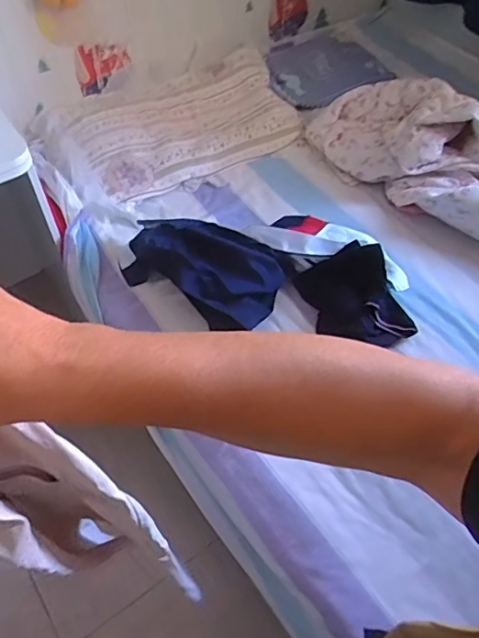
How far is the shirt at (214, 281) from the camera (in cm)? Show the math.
Endpoints: (131, 239), (273, 309)
Real size ≈ 36.7 cm
Size in the image = √((273 - 131)² + (309 - 239)²) = 158 px
Focal length ≈ 530 px
Distance from the camera = focal length × real size / size in the image = 530 × 36.7 / 158 = 123.1 cm
